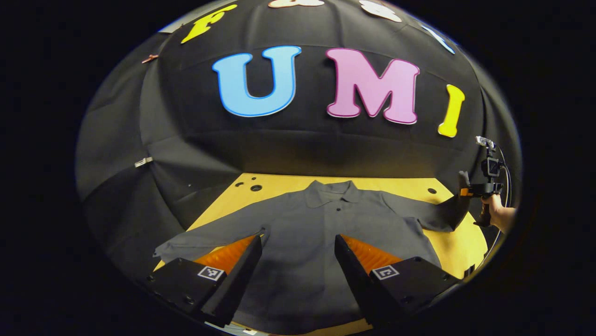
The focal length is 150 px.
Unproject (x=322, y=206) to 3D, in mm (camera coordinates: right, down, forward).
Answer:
(83, 149, 494)

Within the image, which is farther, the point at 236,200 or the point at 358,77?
the point at 236,200

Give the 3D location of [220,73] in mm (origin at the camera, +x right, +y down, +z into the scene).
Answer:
(-298, -417, 414)

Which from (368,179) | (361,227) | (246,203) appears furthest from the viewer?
(368,179)

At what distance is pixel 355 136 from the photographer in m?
0.52

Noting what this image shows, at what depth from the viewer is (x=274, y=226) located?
1.369ft

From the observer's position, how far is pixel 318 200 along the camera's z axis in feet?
1.74

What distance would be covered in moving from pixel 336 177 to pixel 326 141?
217 millimetres

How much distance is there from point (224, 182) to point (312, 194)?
0.50m

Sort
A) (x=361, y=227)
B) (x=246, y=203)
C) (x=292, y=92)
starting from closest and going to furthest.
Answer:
(x=361, y=227), (x=292, y=92), (x=246, y=203)

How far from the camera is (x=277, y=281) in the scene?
0.23 metres

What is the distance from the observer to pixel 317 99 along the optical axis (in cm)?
45.5

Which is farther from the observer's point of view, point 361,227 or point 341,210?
point 341,210

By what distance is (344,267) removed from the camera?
0.352 ft

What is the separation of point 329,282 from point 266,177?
0.59 meters

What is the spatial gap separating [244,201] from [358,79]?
2.143 ft

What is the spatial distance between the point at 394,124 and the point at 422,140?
177 mm

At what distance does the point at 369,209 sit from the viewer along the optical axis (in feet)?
1.52

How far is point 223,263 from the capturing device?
0.08m

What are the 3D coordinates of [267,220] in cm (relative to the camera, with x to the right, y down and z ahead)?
(-9.8, 18.9, 44.4)

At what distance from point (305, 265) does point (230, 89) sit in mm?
672

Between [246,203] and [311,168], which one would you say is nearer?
[246,203]

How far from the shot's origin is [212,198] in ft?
2.46
